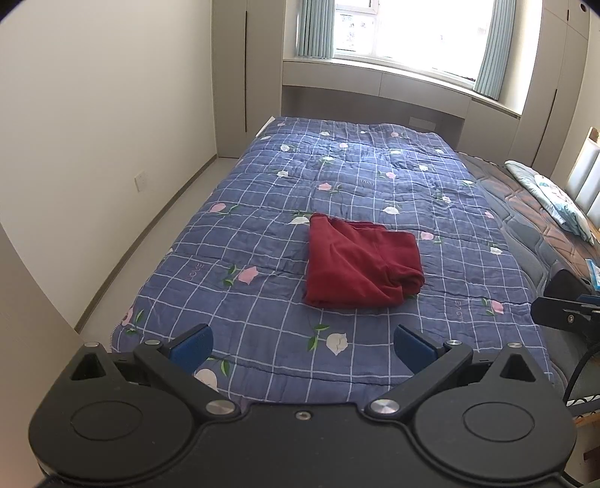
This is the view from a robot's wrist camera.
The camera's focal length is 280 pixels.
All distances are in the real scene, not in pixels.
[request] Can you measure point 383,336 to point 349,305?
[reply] Just about 3.6 inches.
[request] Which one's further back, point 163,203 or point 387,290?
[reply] It would be point 163,203.
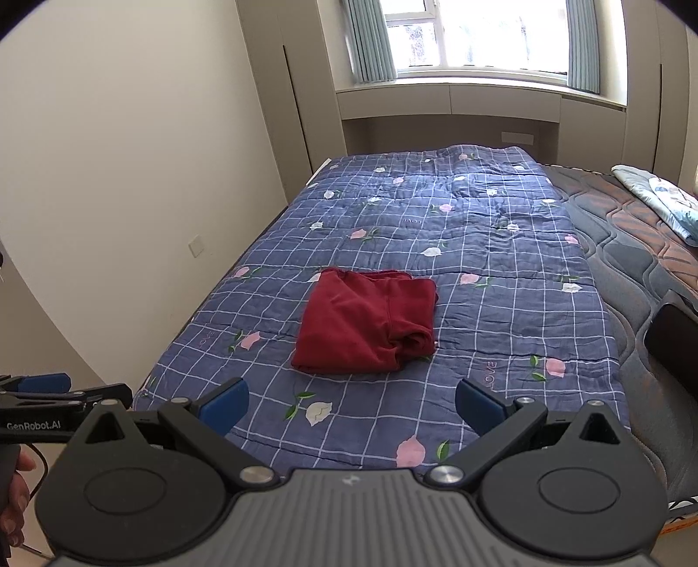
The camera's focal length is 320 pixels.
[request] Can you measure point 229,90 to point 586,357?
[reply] Just about 82.4 inches.
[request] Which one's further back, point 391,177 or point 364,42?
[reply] It would be point 364,42.
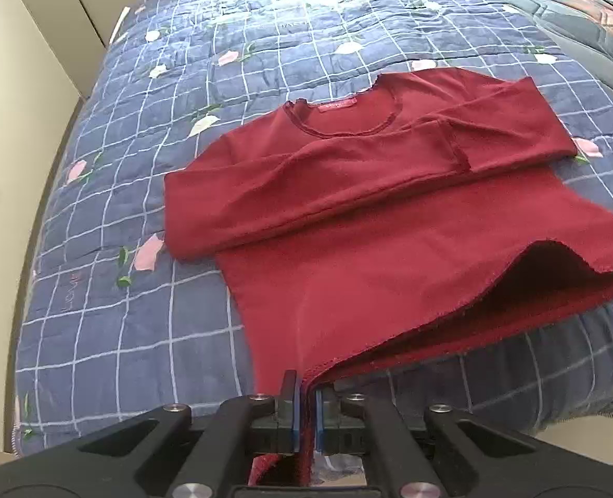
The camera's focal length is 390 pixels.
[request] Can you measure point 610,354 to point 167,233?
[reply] Just about 19.3 inches.
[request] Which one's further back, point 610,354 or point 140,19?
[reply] It would be point 140,19.
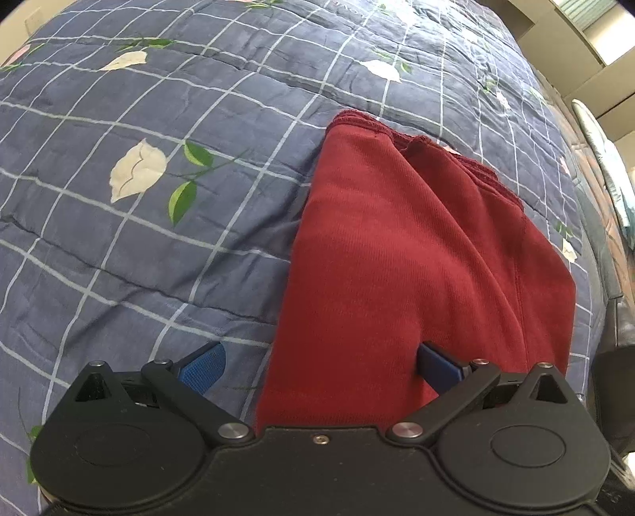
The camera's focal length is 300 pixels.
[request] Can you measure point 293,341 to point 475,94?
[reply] Just about 16.8 inches.
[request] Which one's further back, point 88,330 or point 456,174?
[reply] It would be point 456,174.
